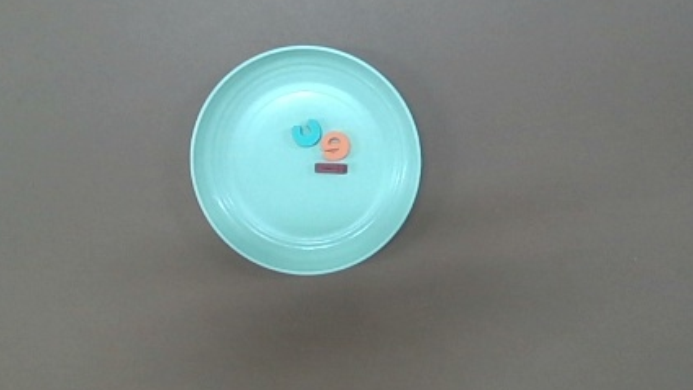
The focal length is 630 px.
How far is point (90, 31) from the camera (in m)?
0.55
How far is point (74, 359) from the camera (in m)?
0.59
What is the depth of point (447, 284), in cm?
57.9
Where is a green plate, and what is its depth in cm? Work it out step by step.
Position in the image: (297, 221)
Edges: (191, 160), (419, 160)
Span in pixels = 419 - 191 = 228 px
Real span ≈ 19.5 cm
Distance = focal length * real span / span in pixels = 630 * 19.5 / 228 = 53.9 cm
